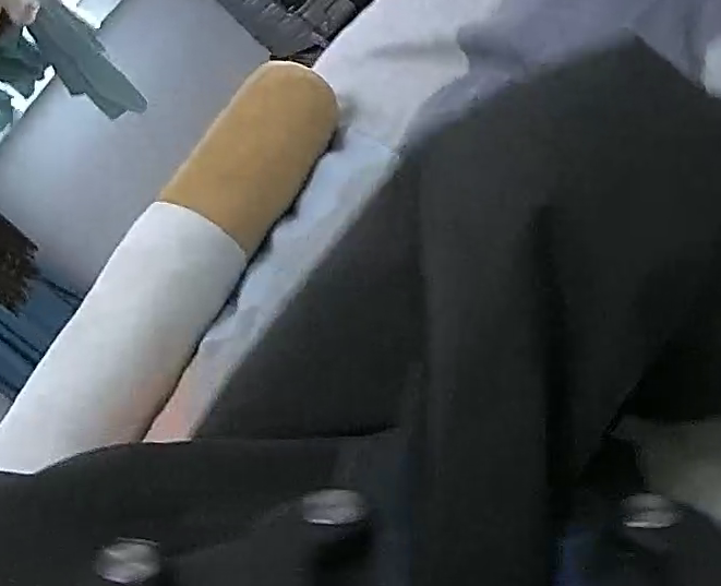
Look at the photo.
Input: Which lies at the greater depth: the cigarette-shaped long pillow at 190,253 or pixel 8,147?
Output: Between pixel 8,147 and the cigarette-shaped long pillow at 190,253, the one that lies farther from the camera is pixel 8,147.
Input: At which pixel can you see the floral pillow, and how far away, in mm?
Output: I'd need a view that shows the floral pillow, and this one doesn't.
